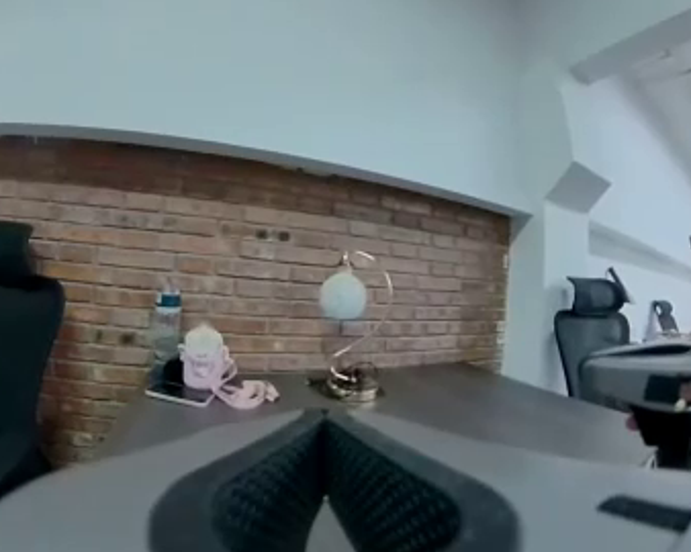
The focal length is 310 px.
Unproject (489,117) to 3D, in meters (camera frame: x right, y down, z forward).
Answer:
(0.622, -0.666, 1.159)

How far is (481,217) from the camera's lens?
1300 mm

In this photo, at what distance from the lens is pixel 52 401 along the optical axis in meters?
0.666

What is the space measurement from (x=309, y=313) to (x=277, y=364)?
19.5cm

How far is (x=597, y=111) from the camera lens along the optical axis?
3.964 ft

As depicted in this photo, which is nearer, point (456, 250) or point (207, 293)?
point (207, 293)

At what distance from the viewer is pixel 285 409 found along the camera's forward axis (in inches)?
27.23

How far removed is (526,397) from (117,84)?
57.92 inches

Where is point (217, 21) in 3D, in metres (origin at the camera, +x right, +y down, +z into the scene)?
(-0.384, -0.782, 0.724)

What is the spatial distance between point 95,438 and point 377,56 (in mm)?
1573

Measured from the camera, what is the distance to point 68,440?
2.232ft

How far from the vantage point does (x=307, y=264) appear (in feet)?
3.247

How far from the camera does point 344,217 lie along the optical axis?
104.2cm

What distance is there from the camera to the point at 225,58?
74.1 cm

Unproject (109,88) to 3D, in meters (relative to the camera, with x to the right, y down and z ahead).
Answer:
(-0.637, -0.505, 0.616)

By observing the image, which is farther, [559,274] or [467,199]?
[559,274]

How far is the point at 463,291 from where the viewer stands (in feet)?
4.116

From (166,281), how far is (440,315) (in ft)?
3.251

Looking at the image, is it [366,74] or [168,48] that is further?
[366,74]

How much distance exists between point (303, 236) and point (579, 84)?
1.519 metres

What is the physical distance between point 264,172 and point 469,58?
104.0 centimetres
